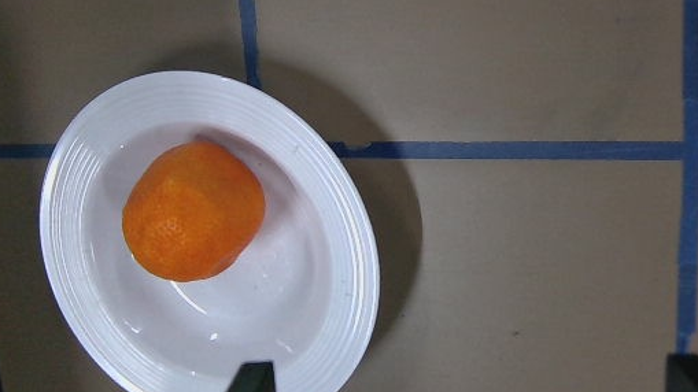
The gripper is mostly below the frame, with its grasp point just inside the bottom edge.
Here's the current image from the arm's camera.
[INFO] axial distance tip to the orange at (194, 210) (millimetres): 173
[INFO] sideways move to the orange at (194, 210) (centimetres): 13.1 to the left
